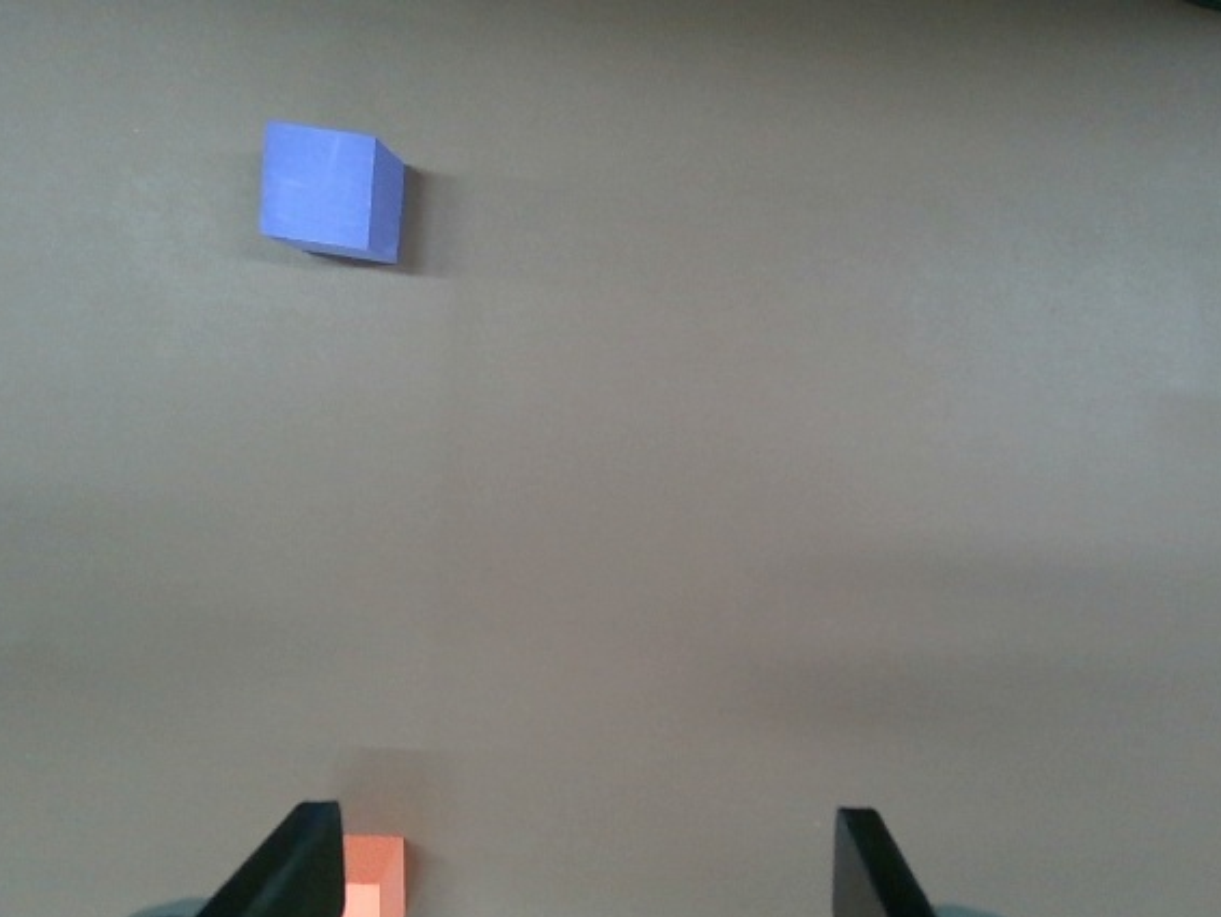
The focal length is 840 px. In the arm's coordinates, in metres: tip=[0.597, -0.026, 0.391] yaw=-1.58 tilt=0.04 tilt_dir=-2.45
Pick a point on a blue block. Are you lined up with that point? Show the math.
Blue block: at (333, 182)
Going straight down, the gripper lands at: (613, 523)
Error right in the image ≈ -0.148 m
Error up in the image ≈ 0.202 m
Image right, in the arm's axes = (cos(yaw), sin(yaw)) = (cos(-1.58), sin(-1.58)) = (-0.009, -1.000)
Image up, in the arm's axes = (-sin(yaw), cos(yaw)) = (1.000, -0.009)
Move = error right · image right + error up · image up = -0.148 · (-0.009, -1.000) + 0.202 · (1.000, -0.009) = (0.203, 0.146) m
Goal = tip + move = (0.597, -0.026) + (0.203, 0.146) = (0.800, 0.120) m
Distance to move = √(0.203² + 0.146²) = 0.250 m
Lined up (within 0.02 m)? 0.250 ≥ 0.02, so no
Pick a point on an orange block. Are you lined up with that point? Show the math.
Orange block: at (376, 890)
Going straight down, the gripper lands at: (613, 523)
Error right in the image ≈ -0.157 m
Error up in the image ≈ -0.228 m
Image right, in the arm's axes = (cos(yaw), sin(yaw)) = (cos(-1.58), sin(-1.58)) = (-0.009, -1.000)
Image up, in the arm's axes = (-sin(yaw), cos(yaw)) = (1.000, -0.009)
Move = error right · image right + error up · image up = -0.157 · (-0.009, -1.000) + (-0.228) · (1.000, -0.009) = (-0.227, 0.159) m
Goal = tip + move = (0.597, -0.026) + (-0.227, 0.159) = (0.370, 0.133) m
Distance to move = √((-0.227)² + 0.159²) = 0.277 m
Lined up (within 0.02 m)? 0.277 ≥ 0.02, so no
